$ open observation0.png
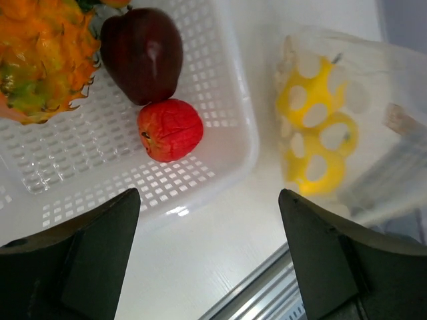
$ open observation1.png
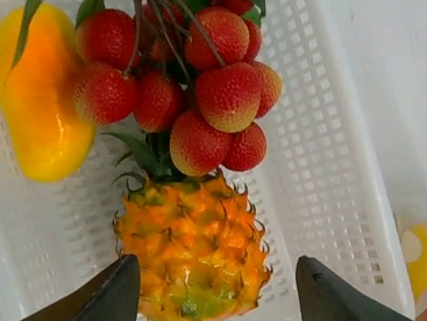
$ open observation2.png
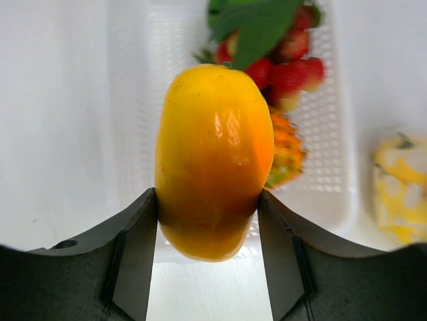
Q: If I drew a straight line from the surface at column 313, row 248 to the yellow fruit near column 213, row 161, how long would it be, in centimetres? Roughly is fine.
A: 6 centimeters.
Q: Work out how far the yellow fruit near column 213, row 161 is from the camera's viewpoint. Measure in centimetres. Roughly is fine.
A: 12 centimeters.
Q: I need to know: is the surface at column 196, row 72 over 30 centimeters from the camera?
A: No.
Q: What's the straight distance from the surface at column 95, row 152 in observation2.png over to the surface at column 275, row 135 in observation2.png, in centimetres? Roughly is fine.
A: 24 centimeters.
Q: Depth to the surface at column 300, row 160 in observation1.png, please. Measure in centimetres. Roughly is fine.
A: 39 centimeters.
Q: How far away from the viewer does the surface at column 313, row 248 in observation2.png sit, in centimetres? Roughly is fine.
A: 7 centimeters.
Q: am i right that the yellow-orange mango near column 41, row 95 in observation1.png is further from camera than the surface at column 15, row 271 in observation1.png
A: Yes.
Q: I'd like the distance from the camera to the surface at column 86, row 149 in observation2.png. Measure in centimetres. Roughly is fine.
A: 35 centimeters.
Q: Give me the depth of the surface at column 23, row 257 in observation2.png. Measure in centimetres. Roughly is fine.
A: 4 centimeters.
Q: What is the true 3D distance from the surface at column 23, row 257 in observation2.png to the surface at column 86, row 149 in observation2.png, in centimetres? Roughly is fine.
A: 34 centimeters.
